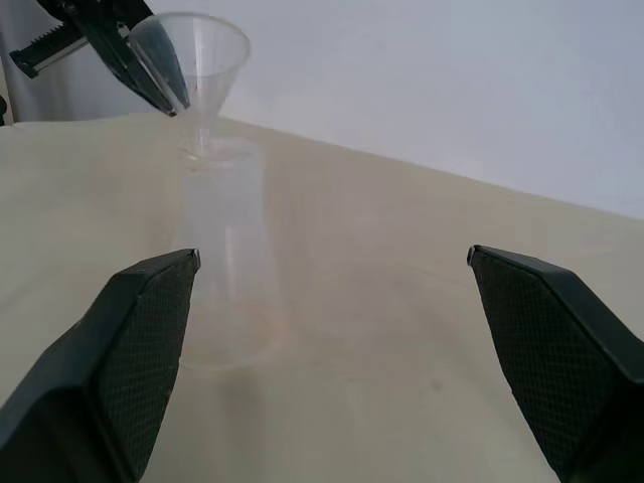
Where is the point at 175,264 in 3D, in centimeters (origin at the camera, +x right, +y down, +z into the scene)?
(-3.0, 0.5, 8.6)

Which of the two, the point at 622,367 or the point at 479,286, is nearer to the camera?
the point at 622,367

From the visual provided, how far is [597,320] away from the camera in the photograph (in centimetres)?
6.3

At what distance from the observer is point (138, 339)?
0.217ft

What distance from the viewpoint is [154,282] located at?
0.241 ft

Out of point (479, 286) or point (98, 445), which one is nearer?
point (98, 445)

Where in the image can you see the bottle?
[223,262]

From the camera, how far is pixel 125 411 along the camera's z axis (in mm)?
62

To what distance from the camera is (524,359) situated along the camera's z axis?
7.7 cm

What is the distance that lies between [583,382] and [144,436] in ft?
0.24

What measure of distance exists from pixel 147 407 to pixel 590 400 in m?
0.07

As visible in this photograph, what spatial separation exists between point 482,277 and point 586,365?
0.119ft

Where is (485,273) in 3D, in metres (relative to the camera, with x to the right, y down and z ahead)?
(0.040, 0.008, 0.094)

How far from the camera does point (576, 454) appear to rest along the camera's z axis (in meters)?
0.06

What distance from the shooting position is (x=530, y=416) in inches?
2.94

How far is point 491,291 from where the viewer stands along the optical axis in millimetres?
91
